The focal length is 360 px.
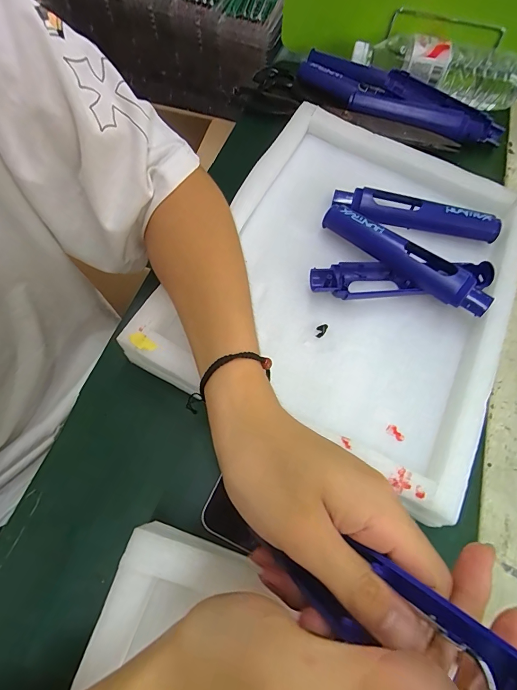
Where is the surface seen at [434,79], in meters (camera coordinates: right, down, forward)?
(0.239, -0.360, 0.469)

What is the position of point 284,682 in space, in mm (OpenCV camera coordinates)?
(9, 119, 129)

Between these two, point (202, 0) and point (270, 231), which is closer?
point (270, 231)

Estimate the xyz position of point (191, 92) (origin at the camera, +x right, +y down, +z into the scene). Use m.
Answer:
(-0.155, -0.587, 0.826)

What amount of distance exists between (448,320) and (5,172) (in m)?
0.36

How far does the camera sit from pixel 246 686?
13.1cm

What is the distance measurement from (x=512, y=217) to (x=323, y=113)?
24.0 cm

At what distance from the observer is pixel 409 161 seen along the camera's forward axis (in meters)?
0.40

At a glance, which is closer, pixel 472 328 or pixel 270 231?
pixel 472 328

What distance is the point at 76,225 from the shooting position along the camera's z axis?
295mm

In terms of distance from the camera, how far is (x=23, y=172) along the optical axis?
9.64 inches

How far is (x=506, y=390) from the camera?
33.6 centimetres

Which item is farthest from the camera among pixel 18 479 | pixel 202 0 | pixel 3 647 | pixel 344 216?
pixel 202 0

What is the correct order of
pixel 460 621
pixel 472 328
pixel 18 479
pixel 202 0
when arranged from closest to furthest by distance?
pixel 460 621
pixel 472 328
pixel 18 479
pixel 202 0

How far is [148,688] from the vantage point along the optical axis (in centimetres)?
15.6

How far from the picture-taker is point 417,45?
1.462 ft

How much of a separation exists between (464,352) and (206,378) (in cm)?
22.8

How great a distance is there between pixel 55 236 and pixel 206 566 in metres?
0.28

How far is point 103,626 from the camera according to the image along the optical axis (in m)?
0.22

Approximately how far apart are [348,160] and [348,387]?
28.2 cm

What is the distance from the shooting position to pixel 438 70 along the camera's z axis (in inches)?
17.82

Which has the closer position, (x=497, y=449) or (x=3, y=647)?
(x=3, y=647)

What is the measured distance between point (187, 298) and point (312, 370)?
131 millimetres
